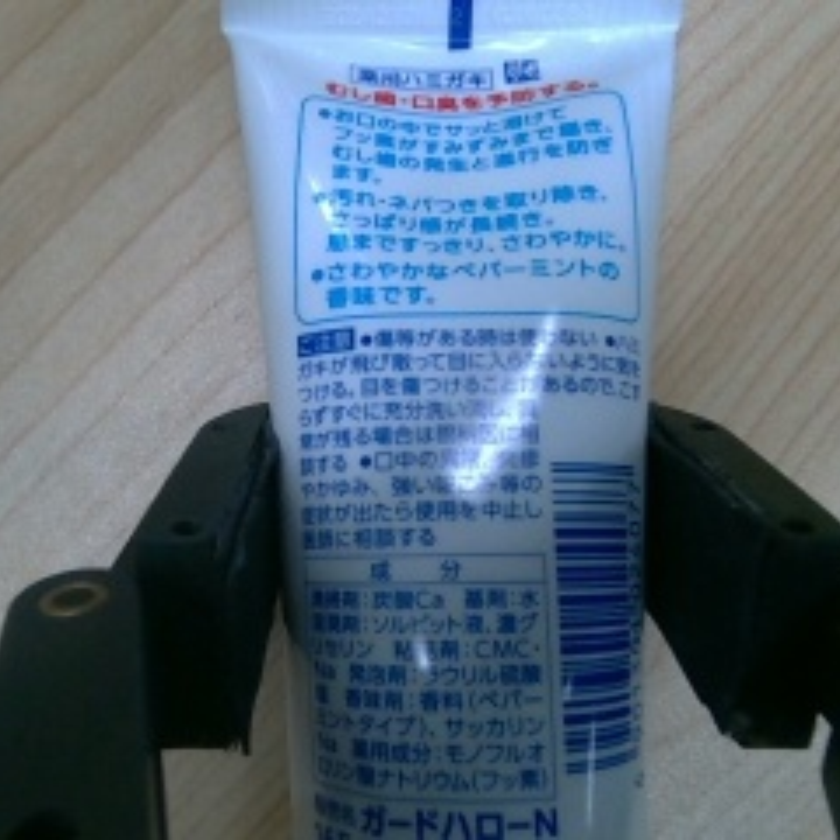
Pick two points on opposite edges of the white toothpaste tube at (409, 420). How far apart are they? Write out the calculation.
Physical size ≈ 3.8 cm
Edges: (274, 420), (645, 420)
Apparent size = 645 - 274 = 371 px
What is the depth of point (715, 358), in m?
0.110
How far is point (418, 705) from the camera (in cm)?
7.9
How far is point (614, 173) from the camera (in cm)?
8.8
